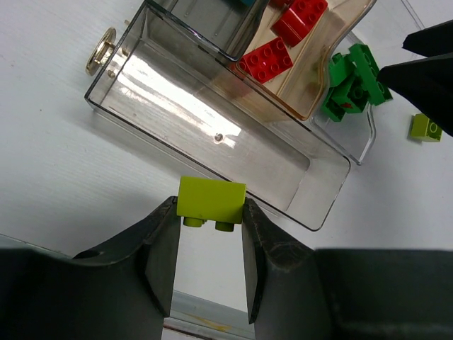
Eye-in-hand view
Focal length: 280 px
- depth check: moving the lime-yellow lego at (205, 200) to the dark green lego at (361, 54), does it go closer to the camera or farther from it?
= farther
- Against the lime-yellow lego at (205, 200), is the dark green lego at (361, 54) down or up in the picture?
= up
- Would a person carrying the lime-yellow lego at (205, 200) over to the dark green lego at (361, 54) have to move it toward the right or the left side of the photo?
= right
